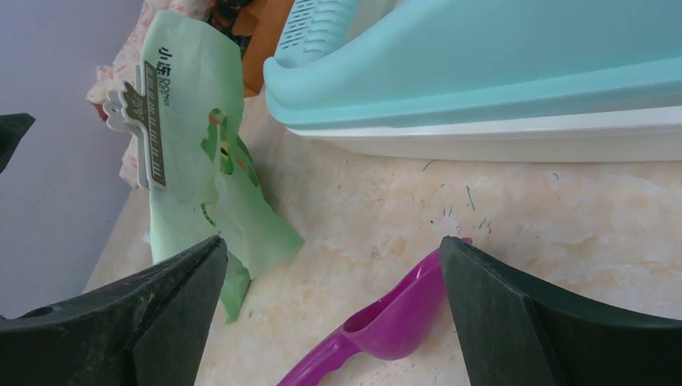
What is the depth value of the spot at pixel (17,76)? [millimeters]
665 millimeters.
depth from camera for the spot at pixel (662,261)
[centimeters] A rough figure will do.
21 centimeters.
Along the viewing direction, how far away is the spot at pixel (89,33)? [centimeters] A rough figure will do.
74 centimeters.
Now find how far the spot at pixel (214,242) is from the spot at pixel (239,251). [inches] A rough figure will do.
9 inches.
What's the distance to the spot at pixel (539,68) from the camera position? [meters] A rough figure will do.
0.19 meters.
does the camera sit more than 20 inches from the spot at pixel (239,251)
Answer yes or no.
No.
